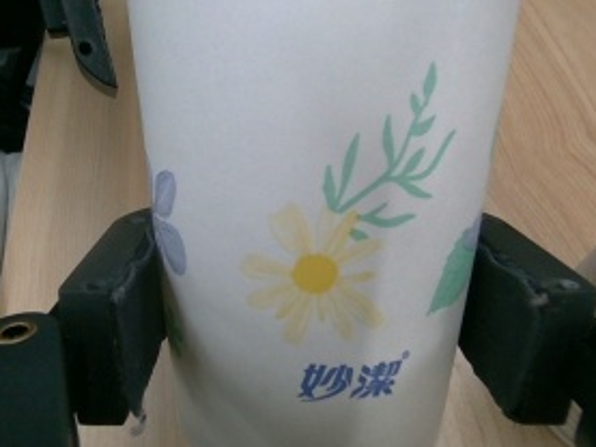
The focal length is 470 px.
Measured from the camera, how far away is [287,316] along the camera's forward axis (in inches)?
2.86

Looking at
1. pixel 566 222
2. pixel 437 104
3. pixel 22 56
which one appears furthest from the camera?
pixel 22 56

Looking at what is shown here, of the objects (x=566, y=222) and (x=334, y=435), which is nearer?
(x=334, y=435)

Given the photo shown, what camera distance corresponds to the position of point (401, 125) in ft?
0.210

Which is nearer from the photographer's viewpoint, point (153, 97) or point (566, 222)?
point (153, 97)

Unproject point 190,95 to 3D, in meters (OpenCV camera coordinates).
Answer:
(-0.015, -0.018, 0.066)

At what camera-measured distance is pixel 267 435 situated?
81mm

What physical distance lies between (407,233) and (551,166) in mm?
212

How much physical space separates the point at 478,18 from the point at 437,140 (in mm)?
17

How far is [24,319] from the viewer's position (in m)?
0.065

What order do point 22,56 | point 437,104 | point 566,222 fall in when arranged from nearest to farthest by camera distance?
point 437,104 < point 566,222 < point 22,56

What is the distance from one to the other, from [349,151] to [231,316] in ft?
0.106

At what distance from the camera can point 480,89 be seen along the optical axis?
0.068 meters

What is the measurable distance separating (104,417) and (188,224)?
32 mm

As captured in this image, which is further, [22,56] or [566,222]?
[22,56]

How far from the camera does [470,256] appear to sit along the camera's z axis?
0.264 ft

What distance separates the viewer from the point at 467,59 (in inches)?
2.56

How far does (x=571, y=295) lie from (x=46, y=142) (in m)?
0.290

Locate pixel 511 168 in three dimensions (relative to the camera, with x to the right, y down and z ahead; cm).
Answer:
(10.9, -2.8, 24.8)

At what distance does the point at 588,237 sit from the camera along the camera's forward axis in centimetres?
22.4

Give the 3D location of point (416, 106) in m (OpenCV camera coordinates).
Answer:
(0.016, -0.016, 0.064)

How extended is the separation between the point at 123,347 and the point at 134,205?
7.60 inches

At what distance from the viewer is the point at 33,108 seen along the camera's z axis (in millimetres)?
293
